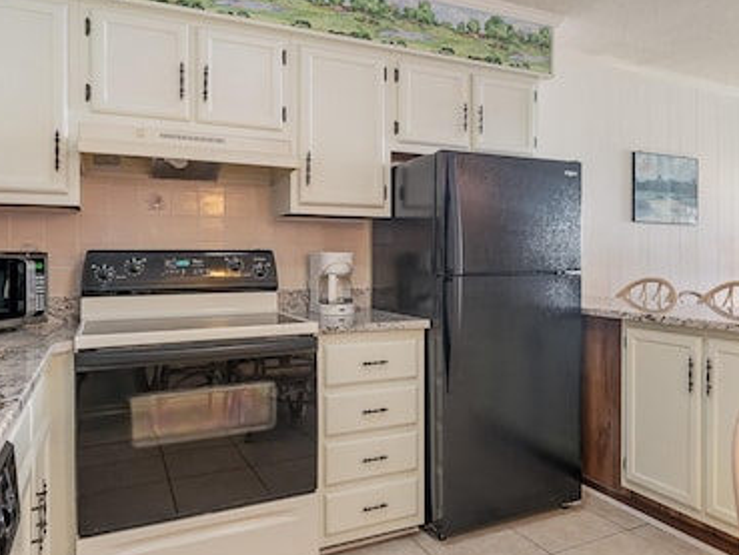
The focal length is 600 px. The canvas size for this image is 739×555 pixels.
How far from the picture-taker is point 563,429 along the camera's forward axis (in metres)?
2.65

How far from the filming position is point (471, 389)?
96.9 inches

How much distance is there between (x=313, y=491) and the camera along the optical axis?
89.9 inches

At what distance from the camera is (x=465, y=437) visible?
2.46 m

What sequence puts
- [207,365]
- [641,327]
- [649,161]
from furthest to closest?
[649,161], [641,327], [207,365]

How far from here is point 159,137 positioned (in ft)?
7.38

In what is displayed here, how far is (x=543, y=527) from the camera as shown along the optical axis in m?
2.55

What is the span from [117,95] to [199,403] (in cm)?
121

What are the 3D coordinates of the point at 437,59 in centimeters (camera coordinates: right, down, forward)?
(34, -106, 285)

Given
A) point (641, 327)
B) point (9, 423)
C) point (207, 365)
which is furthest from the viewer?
point (641, 327)

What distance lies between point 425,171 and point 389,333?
2.30 feet

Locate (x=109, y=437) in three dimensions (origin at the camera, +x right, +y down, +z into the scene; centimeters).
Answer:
(-82, 51, 201)

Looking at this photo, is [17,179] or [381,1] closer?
[17,179]

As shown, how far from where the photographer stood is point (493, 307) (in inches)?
97.2

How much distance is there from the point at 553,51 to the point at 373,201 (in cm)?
137

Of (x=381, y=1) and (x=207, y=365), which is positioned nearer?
(x=207, y=365)

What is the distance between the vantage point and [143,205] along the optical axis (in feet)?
8.73

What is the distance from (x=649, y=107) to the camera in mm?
3970

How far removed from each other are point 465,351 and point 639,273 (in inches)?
82.7

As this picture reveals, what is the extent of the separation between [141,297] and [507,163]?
1602mm

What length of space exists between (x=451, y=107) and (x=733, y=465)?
2355 mm

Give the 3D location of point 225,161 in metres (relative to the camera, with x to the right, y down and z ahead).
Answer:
(-0.53, -0.44, 2.30)
